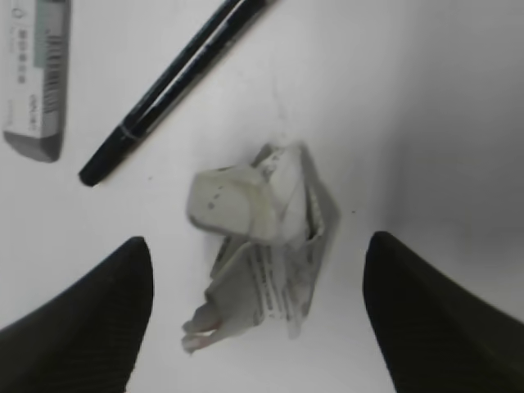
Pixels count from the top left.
### If the hand keeps moving straight where it points, how far until the fingertips are level with the waste paper located at [262, 246]? In m, please. Return JSON.
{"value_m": 0.006}

### which direction should the robot hand go, and how much, to face the waste paper located at [262, 246] straight on
In m, please. Return JSON. Positive means right and down.
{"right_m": 0.001, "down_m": -0.003}

